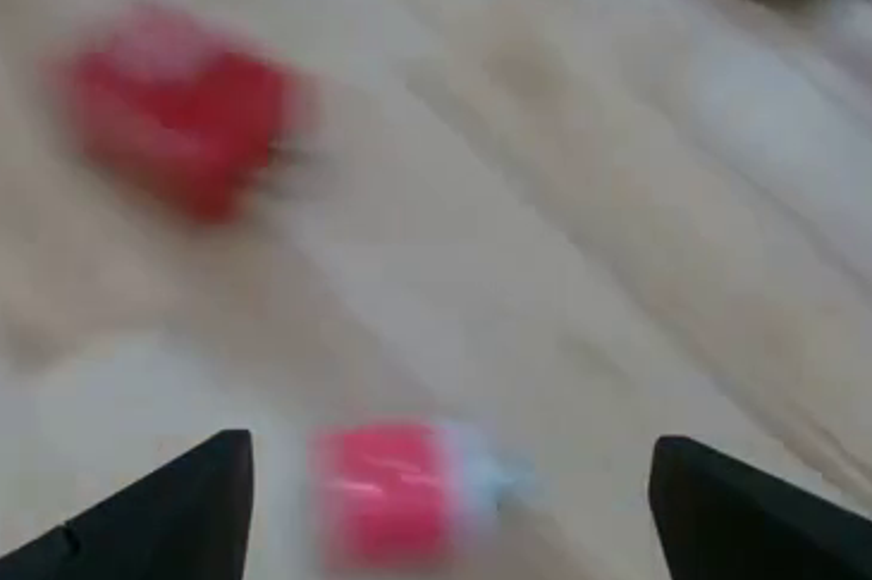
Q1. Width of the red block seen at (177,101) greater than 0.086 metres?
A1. no

